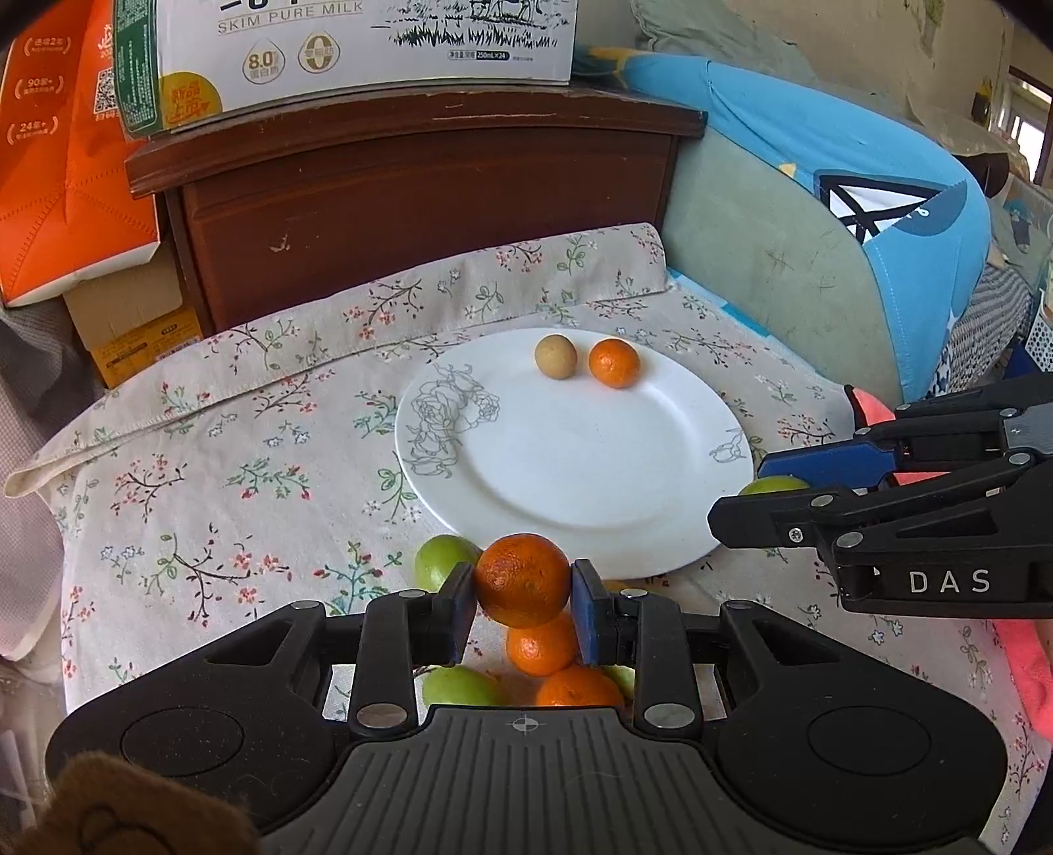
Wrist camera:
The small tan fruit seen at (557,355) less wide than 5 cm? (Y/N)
Y
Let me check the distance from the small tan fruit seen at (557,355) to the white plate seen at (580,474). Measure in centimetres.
8.5
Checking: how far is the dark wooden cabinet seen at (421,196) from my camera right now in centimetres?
32.0
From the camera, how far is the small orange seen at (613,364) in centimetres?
29.8
